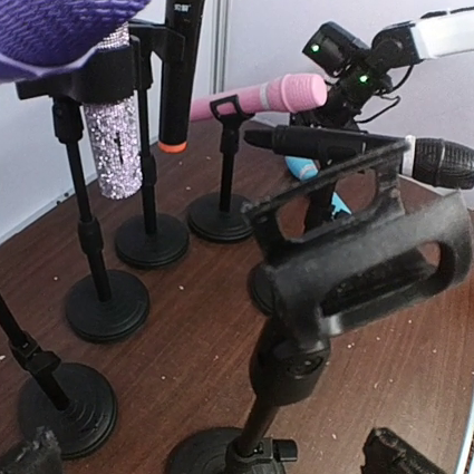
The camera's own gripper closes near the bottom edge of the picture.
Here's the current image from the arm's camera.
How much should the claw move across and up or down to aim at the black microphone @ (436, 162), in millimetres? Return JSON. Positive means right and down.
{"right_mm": 192, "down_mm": -50}
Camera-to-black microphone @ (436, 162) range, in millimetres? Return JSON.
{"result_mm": 276}
